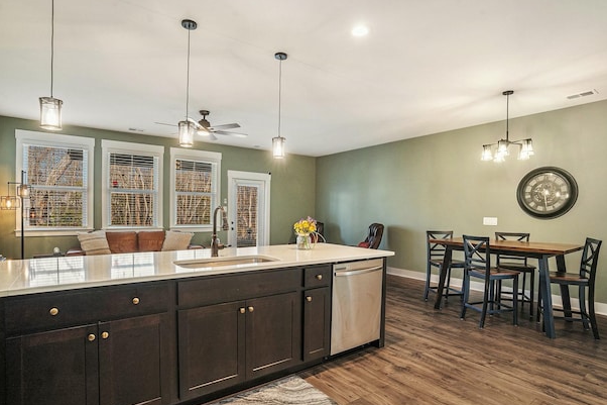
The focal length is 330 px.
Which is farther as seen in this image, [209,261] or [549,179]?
[549,179]

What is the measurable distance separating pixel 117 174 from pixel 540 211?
23.8 feet

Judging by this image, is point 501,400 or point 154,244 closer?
point 501,400

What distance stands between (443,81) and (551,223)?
280 centimetres

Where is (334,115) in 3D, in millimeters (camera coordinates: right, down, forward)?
(484, -1363, 5267)

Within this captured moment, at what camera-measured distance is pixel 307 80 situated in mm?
3871

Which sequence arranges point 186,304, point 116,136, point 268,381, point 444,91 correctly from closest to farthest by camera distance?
point 186,304 < point 268,381 < point 444,91 < point 116,136

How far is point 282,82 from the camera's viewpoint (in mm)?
3936

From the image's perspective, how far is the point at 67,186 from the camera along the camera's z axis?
5960 mm

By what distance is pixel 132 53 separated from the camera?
10.6ft

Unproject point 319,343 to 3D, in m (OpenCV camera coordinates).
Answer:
(0.13, 1.17, 2.75)

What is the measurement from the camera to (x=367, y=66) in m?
3.47

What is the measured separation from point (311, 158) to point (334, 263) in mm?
6493

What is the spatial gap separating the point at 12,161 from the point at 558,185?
8.45 meters

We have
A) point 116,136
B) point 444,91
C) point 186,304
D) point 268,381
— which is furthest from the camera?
point 116,136

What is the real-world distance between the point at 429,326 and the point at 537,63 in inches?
118

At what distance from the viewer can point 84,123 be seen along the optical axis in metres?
5.91

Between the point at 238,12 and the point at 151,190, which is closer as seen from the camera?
the point at 238,12

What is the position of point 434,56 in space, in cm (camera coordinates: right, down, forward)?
(126, -140, 322)

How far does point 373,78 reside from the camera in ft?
12.4

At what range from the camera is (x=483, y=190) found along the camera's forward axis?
18.3 feet

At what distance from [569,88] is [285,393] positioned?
4.56 meters

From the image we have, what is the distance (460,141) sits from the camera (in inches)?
233
